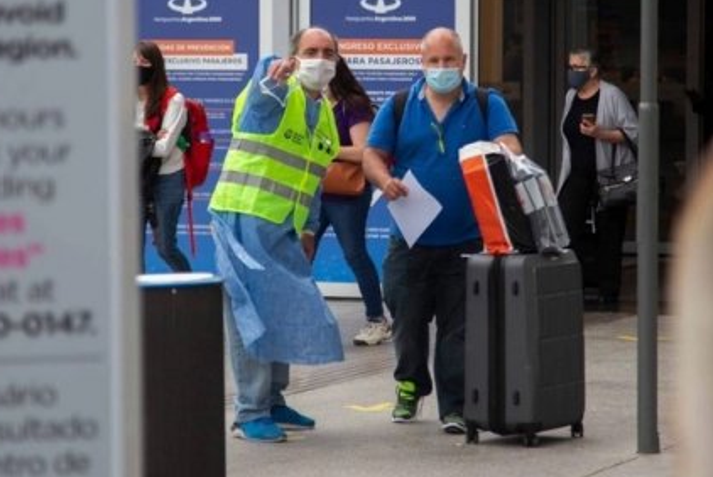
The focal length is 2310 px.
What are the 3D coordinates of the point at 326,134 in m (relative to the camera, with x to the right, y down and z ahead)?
(-0.13, -0.46, 10.18)

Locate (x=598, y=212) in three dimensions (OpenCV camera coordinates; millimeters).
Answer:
(1658, -179, 15833)

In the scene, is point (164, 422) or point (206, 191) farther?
point (206, 191)

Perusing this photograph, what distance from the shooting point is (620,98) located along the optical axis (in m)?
15.7

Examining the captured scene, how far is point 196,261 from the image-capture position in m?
16.4

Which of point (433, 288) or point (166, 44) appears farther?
point (166, 44)

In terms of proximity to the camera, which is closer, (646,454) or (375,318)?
(646,454)

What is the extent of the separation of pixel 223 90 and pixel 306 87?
6.22 m

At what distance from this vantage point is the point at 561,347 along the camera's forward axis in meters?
10.00

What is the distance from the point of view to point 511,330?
983 centimetres

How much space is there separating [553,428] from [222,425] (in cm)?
414

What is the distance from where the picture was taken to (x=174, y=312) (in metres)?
6.05

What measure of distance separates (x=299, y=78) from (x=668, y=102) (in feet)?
31.0

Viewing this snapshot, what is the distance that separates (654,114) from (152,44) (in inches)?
209

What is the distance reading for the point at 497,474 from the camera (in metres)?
9.23

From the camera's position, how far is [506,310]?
983 centimetres

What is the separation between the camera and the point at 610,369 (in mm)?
12621

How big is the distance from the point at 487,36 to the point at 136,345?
15.2m

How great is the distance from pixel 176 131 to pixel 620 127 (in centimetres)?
334

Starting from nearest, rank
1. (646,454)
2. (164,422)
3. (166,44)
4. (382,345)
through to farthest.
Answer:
(164,422), (646,454), (382,345), (166,44)

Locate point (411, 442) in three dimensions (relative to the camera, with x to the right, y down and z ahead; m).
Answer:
(0.24, 0.89, 10.10)

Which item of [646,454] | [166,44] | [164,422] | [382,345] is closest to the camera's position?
[164,422]

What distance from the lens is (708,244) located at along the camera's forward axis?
1721 millimetres
